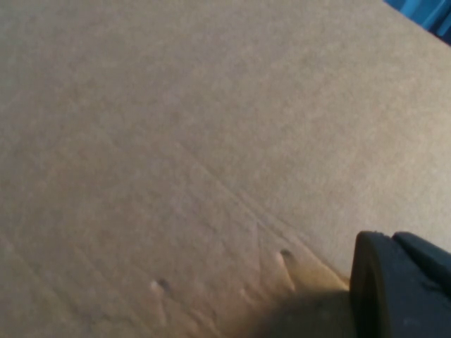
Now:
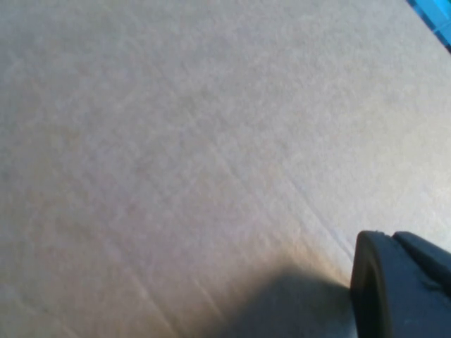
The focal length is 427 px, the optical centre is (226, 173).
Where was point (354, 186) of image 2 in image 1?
[378, 206]
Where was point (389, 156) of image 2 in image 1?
[407, 164]
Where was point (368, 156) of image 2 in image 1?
[385, 171]
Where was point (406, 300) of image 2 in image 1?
on the gripper
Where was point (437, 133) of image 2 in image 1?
out of view
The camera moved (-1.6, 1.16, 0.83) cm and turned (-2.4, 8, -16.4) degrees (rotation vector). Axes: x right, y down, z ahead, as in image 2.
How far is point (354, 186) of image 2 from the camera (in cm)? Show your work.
Match in image 1: (378, 206)
Lens distortion: small
Without the rotation = (378, 206) rotated by (2.4, -8, 16.4) degrees = (302, 219)
Disparity in x = 302 - 354 = -52 px
Pixels from centre = 302 - 226 = 76 px
Depth = (focal length * move right - pixels from centre * move ahead) / disparity = (427 * (-1.6) - 76 * 0.83) / (-52) = (-683.2 - 63.08) / (-52) = -746.28 / (-52) = 14.4 cm
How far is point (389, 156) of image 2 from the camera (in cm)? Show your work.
Match in image 1: (407, 164)
Lens distortion: small
Without the rotation = (407, 164) rotated by (2.4, -8, 16.4) degrees = (339, 188)
Disparity in x = 339 - 389 = -50 px
Pixels from centre = 339 - 226 = 113 px
Depth = (focal length * move right - pixels from centre * move ahead) / disparity = (427 * (-1.6) - 113 * 0.83) / (-50) = (-683.2 - 93.79) / (-50) = -776.99 / (-50) = 15.5 cm
